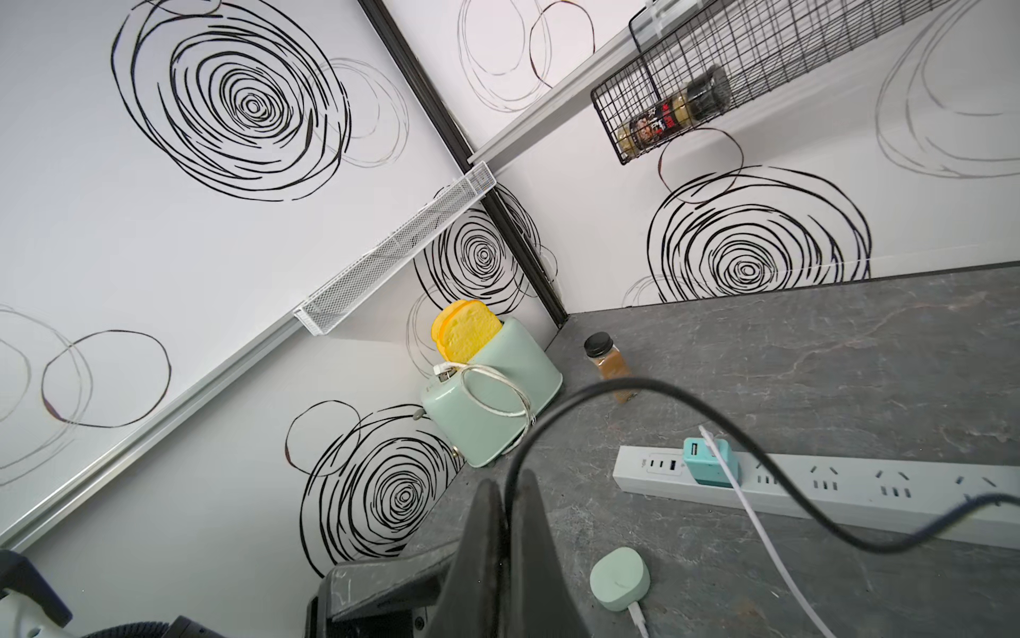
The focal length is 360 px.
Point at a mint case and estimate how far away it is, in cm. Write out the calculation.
Location: (619, 580)
Endpoints: (595, 595), (644, 563)
Apparent span = sqrt((644 - 595)**2 + (595 - 563)**2) = 59 px
Actual span ~ 6.1 cm
Depth = focal length * actual span / apparent span = 360 * 6.1 / 59 = 37.2 cm
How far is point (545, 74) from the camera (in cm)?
60.6
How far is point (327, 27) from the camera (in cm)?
67.3
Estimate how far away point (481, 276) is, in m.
0.85
